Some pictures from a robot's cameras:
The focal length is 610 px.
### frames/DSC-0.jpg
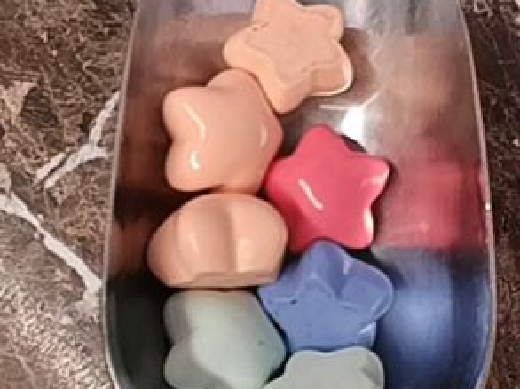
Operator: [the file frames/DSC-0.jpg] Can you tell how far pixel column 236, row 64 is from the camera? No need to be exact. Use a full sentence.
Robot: Looking through the camera, pixel column 236, row 64 is about 11 cm away.
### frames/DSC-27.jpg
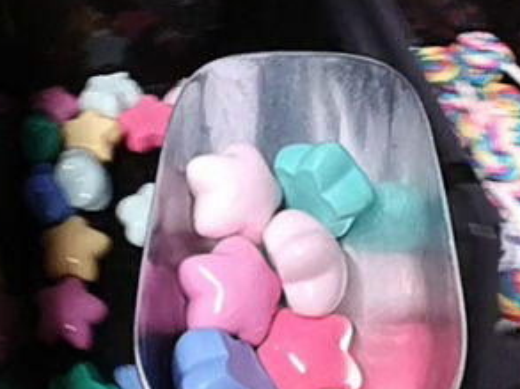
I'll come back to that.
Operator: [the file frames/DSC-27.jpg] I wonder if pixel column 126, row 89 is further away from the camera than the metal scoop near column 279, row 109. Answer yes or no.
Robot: yes
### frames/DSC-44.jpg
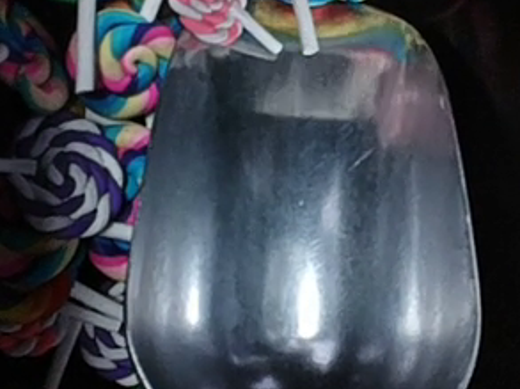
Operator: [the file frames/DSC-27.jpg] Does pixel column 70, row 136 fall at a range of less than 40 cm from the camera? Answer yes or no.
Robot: yes
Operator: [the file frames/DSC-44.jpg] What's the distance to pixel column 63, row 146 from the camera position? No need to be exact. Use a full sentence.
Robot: The depth of pixel column 63, row 146 is 11 cm.
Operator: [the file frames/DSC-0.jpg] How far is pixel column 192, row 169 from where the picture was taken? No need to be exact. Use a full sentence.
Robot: The scene depth at pixel column 192, row 169 is 10 cm.
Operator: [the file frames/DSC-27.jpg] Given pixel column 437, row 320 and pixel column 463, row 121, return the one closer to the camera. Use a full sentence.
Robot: Between pixel column 463, row 121 and pixel column 437, row 320, the nearer to the camera turns out to be pixel column 437, row 320.
